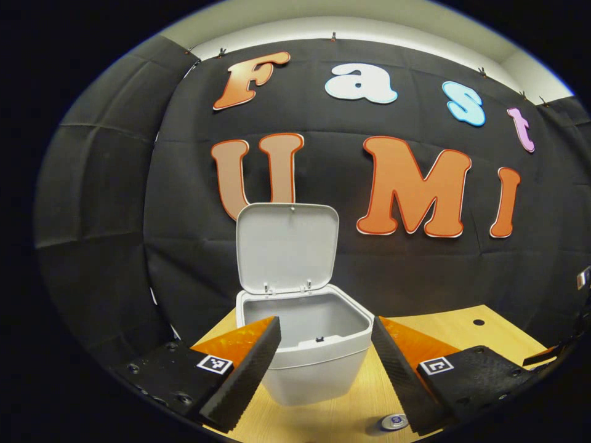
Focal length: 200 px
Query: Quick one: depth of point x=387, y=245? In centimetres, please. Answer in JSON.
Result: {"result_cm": 55.0}
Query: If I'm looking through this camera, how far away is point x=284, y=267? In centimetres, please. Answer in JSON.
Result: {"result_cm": 39.9}
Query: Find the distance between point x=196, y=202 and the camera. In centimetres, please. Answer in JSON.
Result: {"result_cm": 64.1}
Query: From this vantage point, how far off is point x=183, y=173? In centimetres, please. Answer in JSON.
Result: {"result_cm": 61.2}
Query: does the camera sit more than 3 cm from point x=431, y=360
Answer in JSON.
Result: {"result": true}
